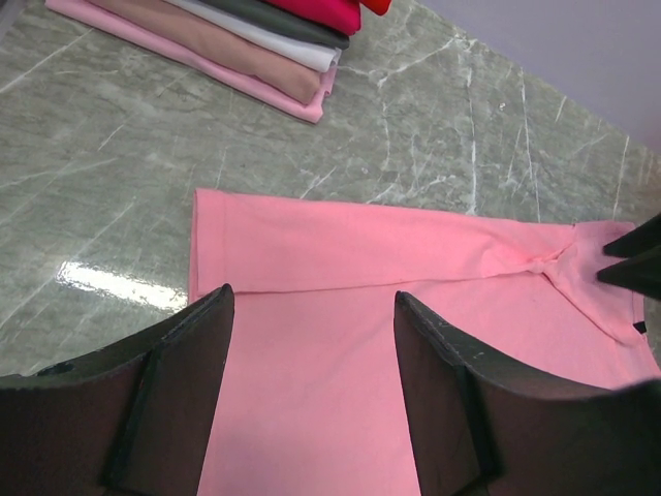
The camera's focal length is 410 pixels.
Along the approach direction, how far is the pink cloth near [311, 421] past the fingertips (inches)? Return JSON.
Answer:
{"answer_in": 0.9}
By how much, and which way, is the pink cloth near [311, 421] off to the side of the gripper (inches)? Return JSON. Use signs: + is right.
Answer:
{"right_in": -0.4}
